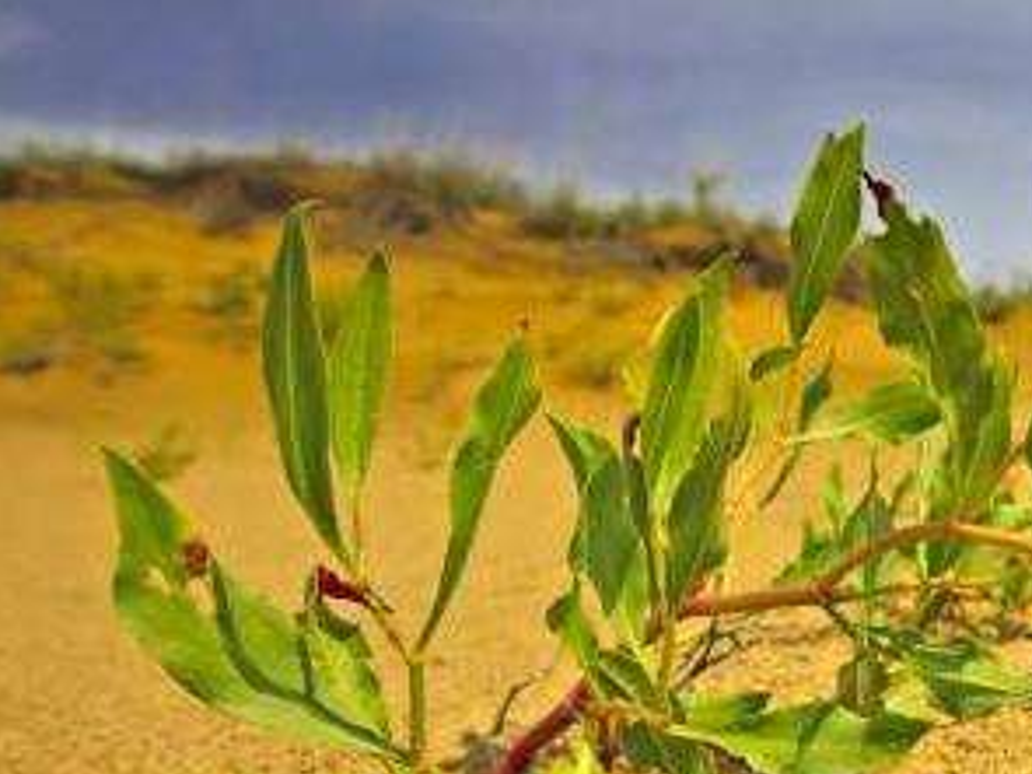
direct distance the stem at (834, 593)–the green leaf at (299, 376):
149 mm
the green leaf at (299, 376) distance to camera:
646 mm
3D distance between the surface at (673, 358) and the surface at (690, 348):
5 mm
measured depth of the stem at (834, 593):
714 mm
